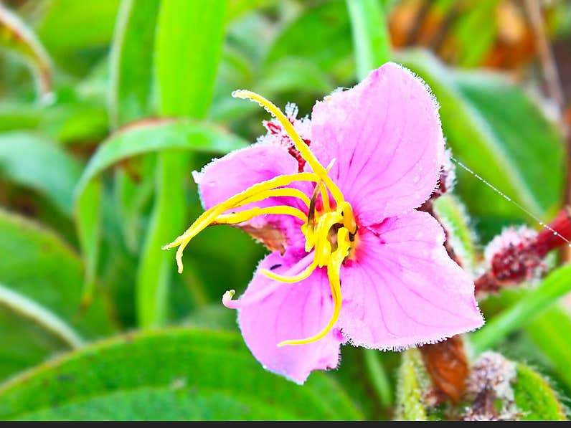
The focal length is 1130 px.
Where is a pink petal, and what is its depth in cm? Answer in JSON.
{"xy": [381, 143], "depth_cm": 19.1}
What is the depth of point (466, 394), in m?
0.225
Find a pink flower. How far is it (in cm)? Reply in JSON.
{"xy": [341, 229], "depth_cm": 19.4}
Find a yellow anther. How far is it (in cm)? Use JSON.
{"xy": [231, 205], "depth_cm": 18.8}
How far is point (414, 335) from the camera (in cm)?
18.6
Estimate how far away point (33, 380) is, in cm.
25.5
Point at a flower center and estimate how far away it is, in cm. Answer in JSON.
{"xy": [315, 226], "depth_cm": 19.4}
